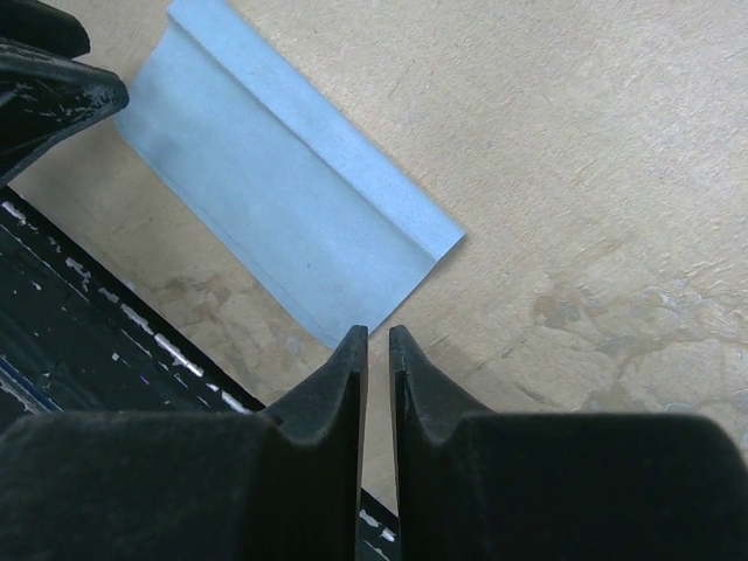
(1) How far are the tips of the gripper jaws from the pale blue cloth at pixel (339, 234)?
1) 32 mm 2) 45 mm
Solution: 2)
